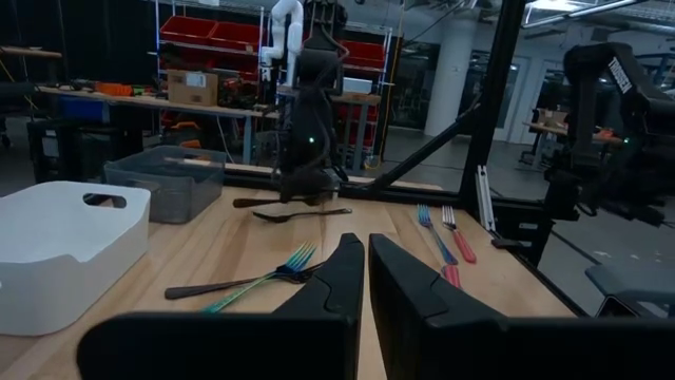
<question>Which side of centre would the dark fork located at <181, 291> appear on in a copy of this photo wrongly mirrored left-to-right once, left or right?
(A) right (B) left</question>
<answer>(A) right</answer>
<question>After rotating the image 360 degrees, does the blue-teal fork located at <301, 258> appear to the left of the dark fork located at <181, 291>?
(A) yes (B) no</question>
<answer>(B) no</answer>
